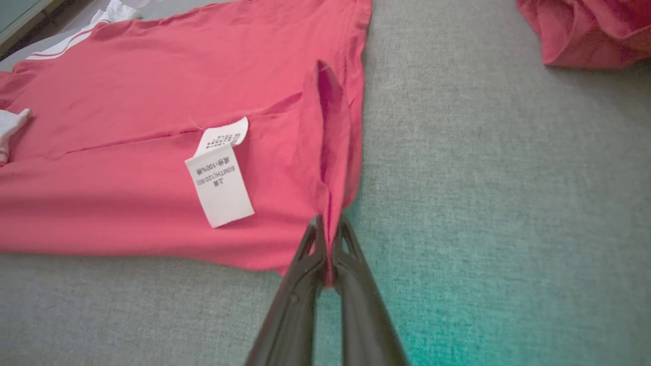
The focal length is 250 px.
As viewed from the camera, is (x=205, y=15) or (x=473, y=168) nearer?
(x=473, y=168)

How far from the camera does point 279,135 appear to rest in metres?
0.14

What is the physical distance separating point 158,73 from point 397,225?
0.21m

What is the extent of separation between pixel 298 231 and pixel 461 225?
0.233 feet

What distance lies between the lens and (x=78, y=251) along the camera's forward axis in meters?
0.14

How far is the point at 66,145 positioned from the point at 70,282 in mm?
105

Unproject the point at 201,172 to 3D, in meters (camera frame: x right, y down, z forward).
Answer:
(-0.059, -0.015, 0.118)

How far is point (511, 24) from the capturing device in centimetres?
15.5

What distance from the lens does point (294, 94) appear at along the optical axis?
5.78 inches

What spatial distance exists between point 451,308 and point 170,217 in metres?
0.14

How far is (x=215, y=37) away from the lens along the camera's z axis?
0.20m

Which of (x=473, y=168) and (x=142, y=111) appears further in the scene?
(x=142, y=111)

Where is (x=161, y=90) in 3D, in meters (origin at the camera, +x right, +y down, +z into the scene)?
(-0.120, -0.083, 0.181)

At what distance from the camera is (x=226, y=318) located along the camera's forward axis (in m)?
0.11

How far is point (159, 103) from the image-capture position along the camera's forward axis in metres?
0.17

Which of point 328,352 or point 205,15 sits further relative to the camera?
point 205,15

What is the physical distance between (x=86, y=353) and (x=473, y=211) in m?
0.20

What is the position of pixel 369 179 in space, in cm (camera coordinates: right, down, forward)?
(2.1, -1.2, 12.4)

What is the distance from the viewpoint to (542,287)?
0.10 metres

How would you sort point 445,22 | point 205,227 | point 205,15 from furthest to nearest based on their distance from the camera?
1. point 205,15
2. point 445,22
3. point 205,227

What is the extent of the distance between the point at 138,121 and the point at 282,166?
0.400 feet

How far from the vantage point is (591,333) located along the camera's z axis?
0.09 meters

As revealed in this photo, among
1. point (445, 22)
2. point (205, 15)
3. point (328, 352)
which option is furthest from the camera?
point (205, 15)
